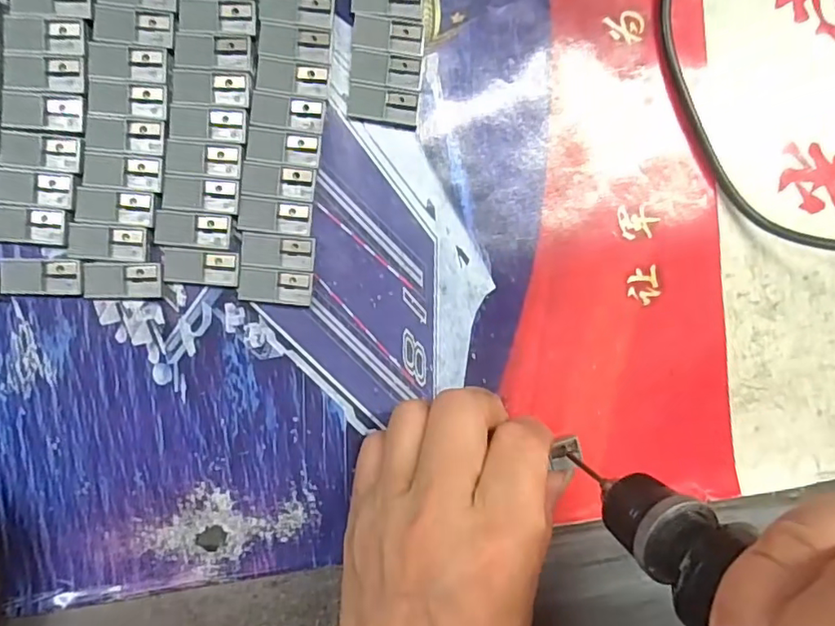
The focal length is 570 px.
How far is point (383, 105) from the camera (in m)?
0.223
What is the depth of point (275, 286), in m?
0.222
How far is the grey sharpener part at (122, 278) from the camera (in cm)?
21.5
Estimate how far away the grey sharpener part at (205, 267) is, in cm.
22.0
